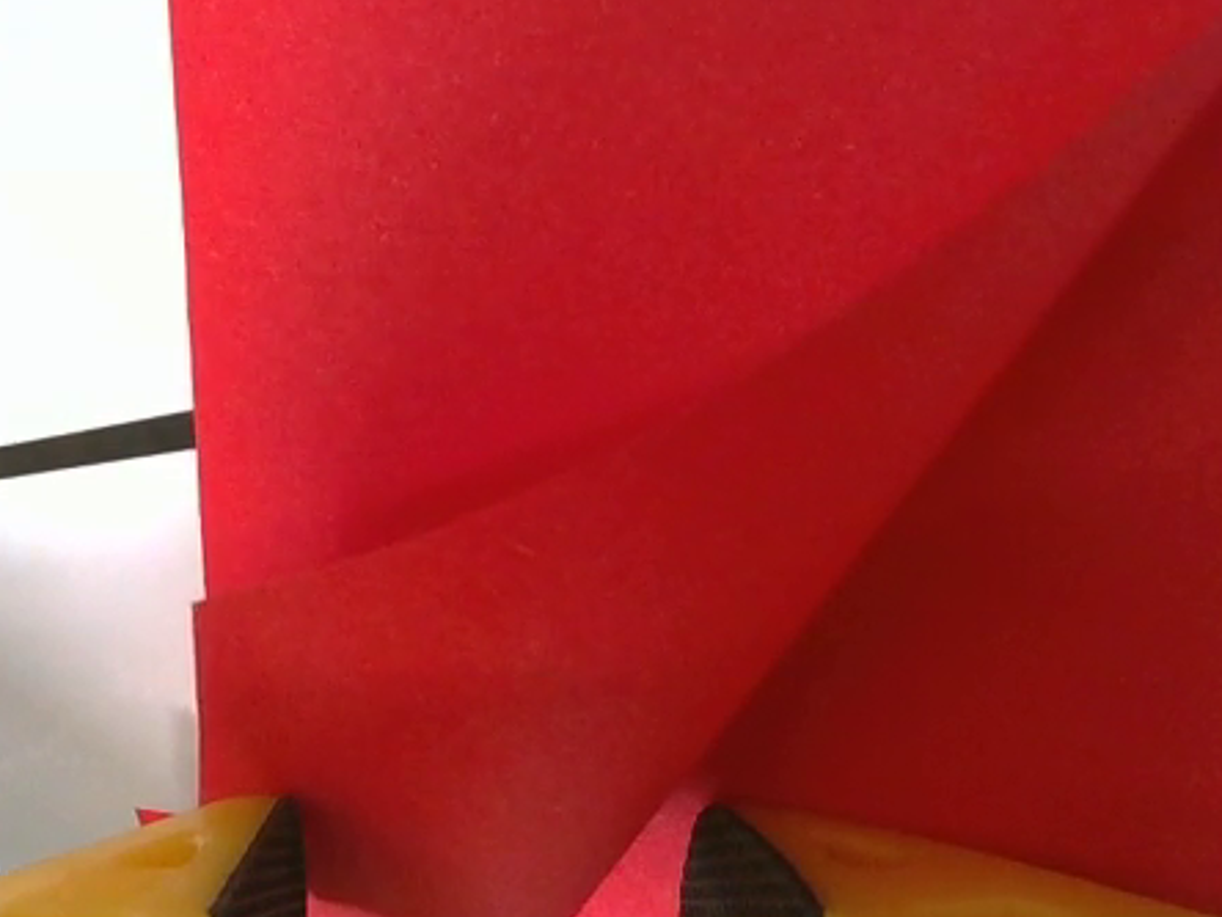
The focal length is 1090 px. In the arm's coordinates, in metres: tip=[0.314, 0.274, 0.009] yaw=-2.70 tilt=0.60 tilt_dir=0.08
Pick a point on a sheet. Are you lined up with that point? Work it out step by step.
Sheet: pixel (714, 188)
Where the gripper would land, going straight down: (515, 848)
Offset right in the image ≈ 0.016 m
Offset up in the image ≈ 0.055 m
Image right, in the arm's axes = (cos(yaw), sin(yaw)) = (cos(-2.70), sin(-2.70)) = (-0.904, -0.427)
Image up, in the arm's axes = (-sin(yaw), cos(yaw)) = (0.427, -0.904)
Move = offset right × image right + offset up × image up = 0.016 × (-0.904, -0.427) + 0.055 × (0.427, -0.904) = (0.009, -0.057) m
Goal = tip + move = (0.314, 0.274) + (0.009, -0.057) = (0.323, 0.217) m
Length of the move = √(0.009² + (-0.057)²) = 0.058 m
Lined up (within 0.02 m)? 0.058 ≥ 0.02, so no
